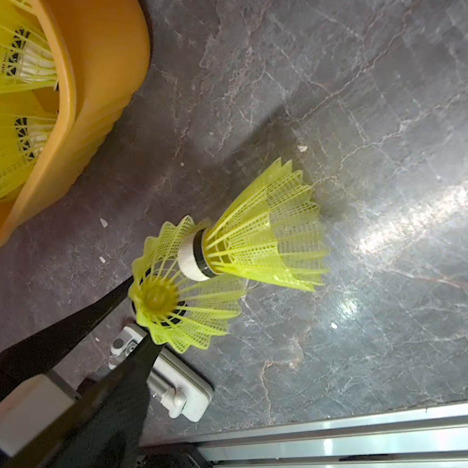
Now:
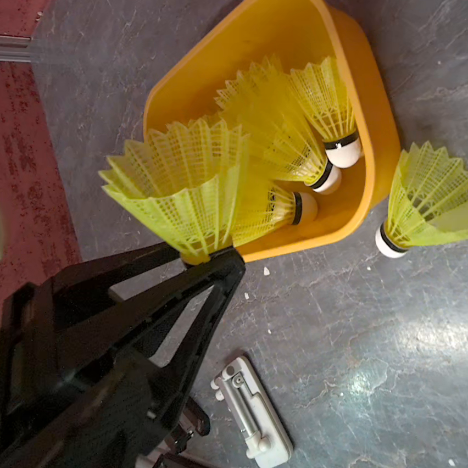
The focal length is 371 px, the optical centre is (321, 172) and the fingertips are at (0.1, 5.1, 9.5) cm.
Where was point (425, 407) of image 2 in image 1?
[291, 284]
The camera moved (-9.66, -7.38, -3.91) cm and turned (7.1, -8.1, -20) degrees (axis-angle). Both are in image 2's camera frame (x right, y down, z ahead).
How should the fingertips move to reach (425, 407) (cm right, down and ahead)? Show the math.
Same point in image 1: (291, 284)
Lens distortion: small
Corrected for the turn = (291, 284) rotated by (-7.1, 8.1, 20) degrees = (296, 325)
Shift in x = 296 − 425 = -129 px
Pixels from centre = 296 − 321 = -25 px
Depth = (focal length × move right − pixels from centre × move ahead) / shift = (371 × (-9.66) − (-25) × (-3.91)) / (-129) = (-3583.86 − 97.75) / (-129) = -3681.61 / (-129) = 28.5 cm
Right of the camera ≈ 8.0 cm
Down from the camera ≈ 16.9 cm
Offset = (right, down, depth) − fingertips = (8.0, 16.9, 28.5) − (0.1, 5.1, 9.5) = (7.9, 11.8, 19.0) cm
Between the fingers? no
